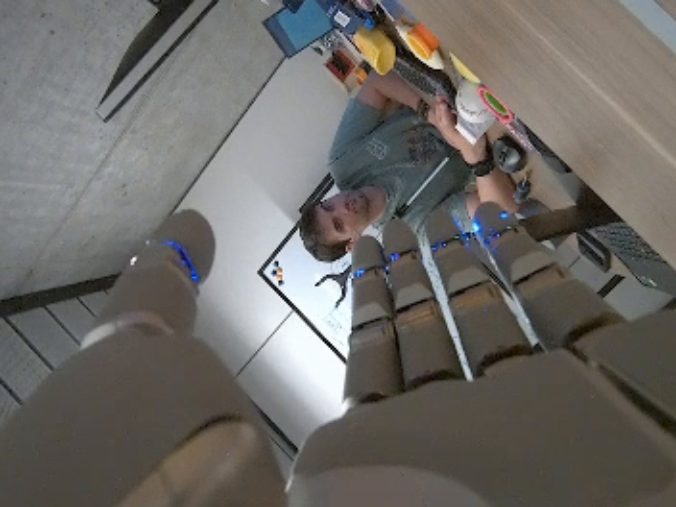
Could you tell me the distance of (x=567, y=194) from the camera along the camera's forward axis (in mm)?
862

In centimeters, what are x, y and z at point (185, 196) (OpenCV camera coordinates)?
(-90.6, -30.5, 250.7)

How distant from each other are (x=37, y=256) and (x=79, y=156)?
0.518 metres

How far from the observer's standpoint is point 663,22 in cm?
22.7

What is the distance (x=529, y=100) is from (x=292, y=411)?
2.328 metres

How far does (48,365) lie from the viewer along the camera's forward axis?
1725 millimetres

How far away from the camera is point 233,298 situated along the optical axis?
8.196ft

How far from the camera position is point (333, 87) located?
2329 mm

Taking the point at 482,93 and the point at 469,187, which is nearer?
the point at 482,93

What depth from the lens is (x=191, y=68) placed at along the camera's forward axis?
1.777 meters

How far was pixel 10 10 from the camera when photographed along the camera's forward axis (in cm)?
104.0

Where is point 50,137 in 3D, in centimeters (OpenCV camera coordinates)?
(-96.2, -35.5, 141.2)

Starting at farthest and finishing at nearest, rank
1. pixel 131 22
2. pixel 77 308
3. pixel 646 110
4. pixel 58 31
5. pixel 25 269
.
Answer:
pixel 77 308 → pixel 25 269 → pixel 131 22 → pixel 58 31 → pixel 646 110

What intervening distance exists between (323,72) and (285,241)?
2.880ft

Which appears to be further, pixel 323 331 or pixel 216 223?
pixel 216 223

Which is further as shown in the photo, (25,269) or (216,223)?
(216,223)

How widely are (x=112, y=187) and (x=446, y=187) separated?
1442 millimetres

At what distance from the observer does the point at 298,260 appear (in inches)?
84.63

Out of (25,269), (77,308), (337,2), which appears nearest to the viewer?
(337,2)

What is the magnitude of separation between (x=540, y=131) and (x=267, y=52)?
6.551 ft

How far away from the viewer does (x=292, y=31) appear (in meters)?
1.496

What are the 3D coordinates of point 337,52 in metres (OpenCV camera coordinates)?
(-0.006, -0.751, 1.778)

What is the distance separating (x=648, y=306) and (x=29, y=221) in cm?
282.3
